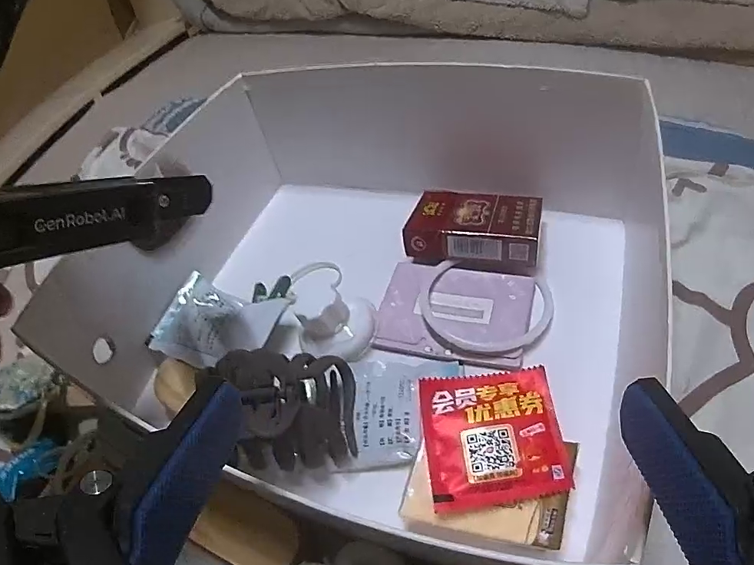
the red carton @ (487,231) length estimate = 8.8 cm
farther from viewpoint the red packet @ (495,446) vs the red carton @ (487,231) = the red carton
